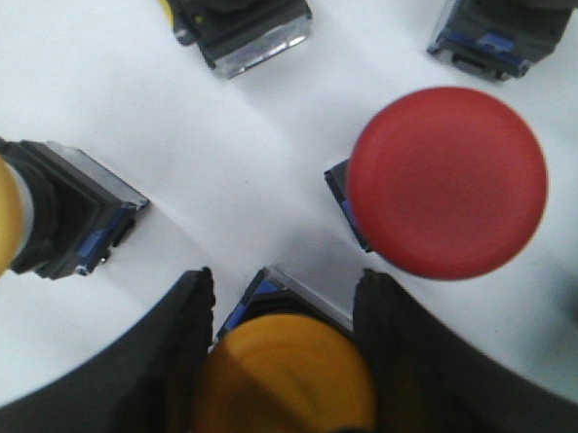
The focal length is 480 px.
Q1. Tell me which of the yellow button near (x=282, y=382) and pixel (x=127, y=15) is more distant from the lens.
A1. pixel (x=127, y=15)

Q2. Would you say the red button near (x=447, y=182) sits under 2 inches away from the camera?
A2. No

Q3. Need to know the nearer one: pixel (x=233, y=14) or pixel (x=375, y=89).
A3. pixel (x=233, y=14)

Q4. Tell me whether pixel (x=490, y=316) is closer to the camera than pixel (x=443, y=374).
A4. No

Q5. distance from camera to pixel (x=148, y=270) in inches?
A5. 6.8

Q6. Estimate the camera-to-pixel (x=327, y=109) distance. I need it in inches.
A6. 6.6

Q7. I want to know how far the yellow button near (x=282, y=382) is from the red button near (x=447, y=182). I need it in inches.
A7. 2.0

